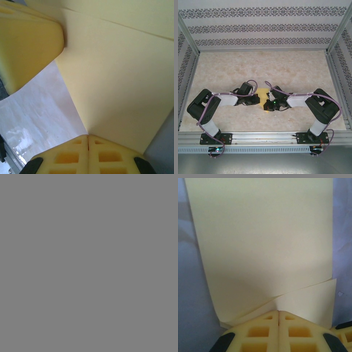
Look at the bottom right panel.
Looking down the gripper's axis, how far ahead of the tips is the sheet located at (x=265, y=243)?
1.1 centimetres
